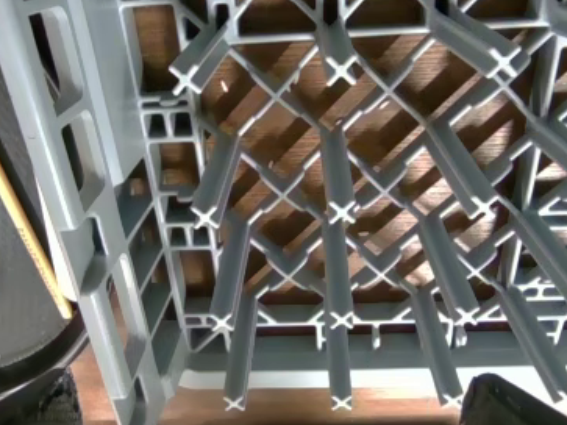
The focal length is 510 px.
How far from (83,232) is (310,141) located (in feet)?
0.418

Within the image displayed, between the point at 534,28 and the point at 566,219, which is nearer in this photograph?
the point at 534,28

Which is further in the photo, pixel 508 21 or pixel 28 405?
pixel 508 21

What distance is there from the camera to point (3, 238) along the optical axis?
31.5cm

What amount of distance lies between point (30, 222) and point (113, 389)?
0.128m

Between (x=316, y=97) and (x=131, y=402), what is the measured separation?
0.181 metres

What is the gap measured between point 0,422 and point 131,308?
0.636ft

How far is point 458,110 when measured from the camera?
25.3 cm

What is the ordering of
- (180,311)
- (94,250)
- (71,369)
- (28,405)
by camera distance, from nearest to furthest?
(28,405)
(94,250)
(180,311)
(71,369)

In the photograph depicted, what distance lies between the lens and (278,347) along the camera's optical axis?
33.8cm

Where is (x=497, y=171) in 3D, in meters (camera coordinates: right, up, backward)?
(0.111, 0.022, -0.266)

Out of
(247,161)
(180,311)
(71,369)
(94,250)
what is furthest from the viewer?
(71,369)

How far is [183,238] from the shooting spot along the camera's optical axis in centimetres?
29.2

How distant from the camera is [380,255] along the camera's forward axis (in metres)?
0.299

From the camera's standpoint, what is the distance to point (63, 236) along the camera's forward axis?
19.4cm

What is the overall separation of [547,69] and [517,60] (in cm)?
1.6

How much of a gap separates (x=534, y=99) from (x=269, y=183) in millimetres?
139

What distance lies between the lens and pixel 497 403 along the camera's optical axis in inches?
3.28

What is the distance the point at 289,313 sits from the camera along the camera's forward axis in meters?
0.326

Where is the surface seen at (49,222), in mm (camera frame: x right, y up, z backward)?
(-91, -4, -195)

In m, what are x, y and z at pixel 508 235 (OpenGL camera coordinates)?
(0.125, -0.013, -0.284)

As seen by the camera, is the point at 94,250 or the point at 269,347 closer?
the point at 94,250

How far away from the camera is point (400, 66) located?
0.241m
